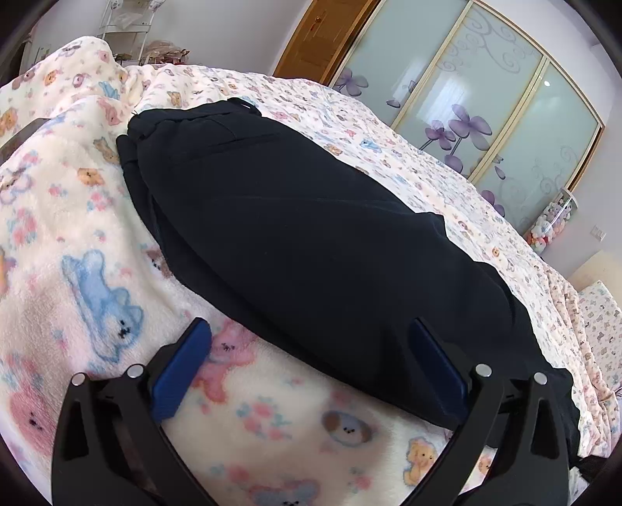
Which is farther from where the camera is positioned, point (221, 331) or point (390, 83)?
point (390, 83)

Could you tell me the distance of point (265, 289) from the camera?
118 millimetres

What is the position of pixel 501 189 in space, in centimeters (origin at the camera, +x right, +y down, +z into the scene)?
(175.5, -59.7, 161.5)

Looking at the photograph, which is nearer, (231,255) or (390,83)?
(231,255)

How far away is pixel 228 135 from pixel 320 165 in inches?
3.51

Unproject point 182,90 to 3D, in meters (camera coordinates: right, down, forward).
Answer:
(-0.187, -0.239, 0.249)

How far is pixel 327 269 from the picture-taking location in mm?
135

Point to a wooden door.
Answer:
[319, 35]

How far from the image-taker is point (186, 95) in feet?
0.858

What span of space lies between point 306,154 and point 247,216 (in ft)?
0.367

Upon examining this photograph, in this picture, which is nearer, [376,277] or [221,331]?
[221,331]

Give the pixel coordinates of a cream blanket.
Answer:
[58, 202]

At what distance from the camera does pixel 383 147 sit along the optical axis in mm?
628

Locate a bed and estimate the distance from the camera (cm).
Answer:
[271, 428], 7.4 cm

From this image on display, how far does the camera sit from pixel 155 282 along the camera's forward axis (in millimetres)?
100

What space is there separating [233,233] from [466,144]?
226.4 cm

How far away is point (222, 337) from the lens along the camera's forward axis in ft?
0.316

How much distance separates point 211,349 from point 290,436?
0.161ft

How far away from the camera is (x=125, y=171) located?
0.128m

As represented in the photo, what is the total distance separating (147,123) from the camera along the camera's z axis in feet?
0.477

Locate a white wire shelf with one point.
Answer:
(124,27)
